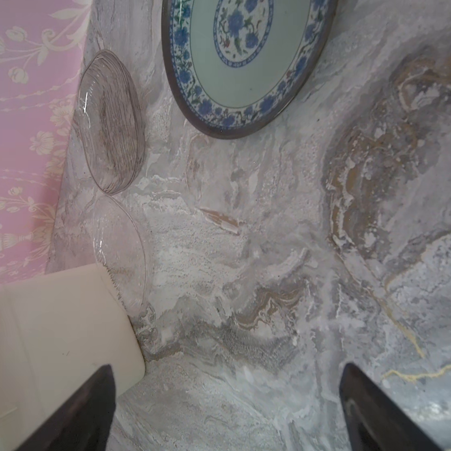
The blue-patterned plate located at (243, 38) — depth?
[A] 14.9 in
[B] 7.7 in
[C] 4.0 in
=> B
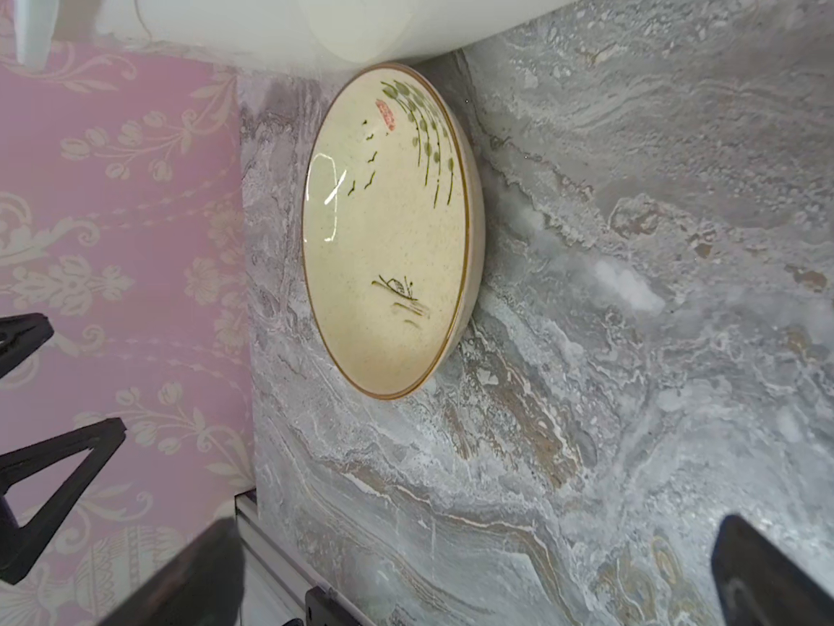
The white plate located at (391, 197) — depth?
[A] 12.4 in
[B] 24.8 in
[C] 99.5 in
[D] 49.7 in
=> A
